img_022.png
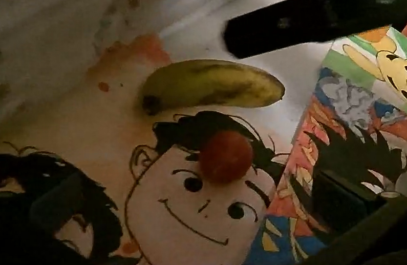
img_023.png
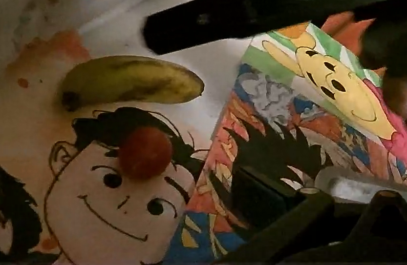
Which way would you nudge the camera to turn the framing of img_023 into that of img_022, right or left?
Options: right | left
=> left
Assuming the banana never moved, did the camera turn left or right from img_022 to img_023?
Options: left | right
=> right
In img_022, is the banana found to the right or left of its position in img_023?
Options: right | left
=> right
